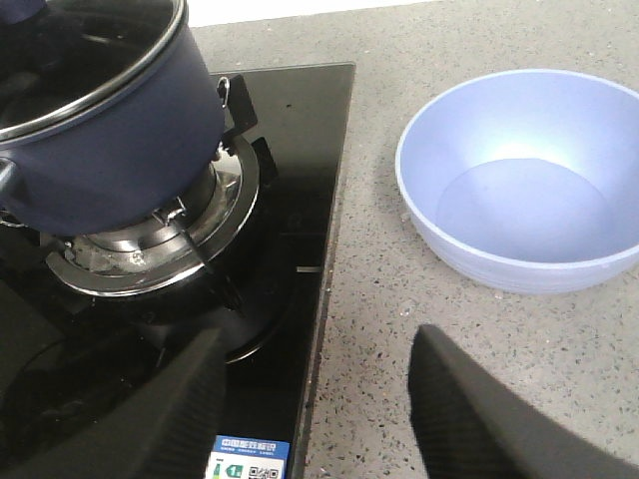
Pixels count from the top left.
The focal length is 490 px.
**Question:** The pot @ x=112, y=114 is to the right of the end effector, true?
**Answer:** No.

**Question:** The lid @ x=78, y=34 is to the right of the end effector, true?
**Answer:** No.

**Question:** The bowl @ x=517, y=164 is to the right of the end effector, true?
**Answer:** Yes.

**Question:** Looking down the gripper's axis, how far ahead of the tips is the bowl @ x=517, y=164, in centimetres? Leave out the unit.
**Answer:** 23.6

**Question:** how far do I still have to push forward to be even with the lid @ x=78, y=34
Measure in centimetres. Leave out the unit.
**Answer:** 18.6

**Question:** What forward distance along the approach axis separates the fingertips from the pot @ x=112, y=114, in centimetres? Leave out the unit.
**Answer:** 15.5

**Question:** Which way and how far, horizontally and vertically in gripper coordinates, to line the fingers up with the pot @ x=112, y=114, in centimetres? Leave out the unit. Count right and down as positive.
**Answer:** -10.4, -3.8

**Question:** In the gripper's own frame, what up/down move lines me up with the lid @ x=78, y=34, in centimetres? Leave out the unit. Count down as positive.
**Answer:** -7.6

